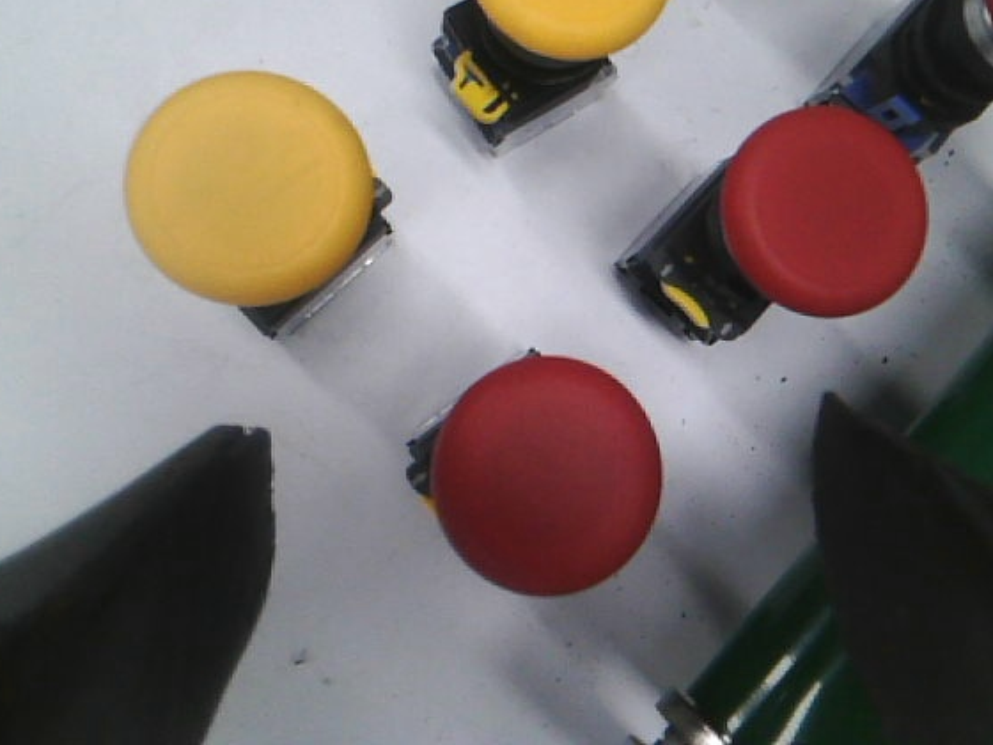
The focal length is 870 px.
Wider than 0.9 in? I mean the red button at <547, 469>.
yes
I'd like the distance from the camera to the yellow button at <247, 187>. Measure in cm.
About 13.9 cm from the camera.
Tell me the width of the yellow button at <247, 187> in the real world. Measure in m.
Around 0.038 m, I'd say.
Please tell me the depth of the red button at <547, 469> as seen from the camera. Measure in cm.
I'd say 14.2 cm.
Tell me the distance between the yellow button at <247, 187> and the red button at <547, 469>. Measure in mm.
Estimated: 66 mm.
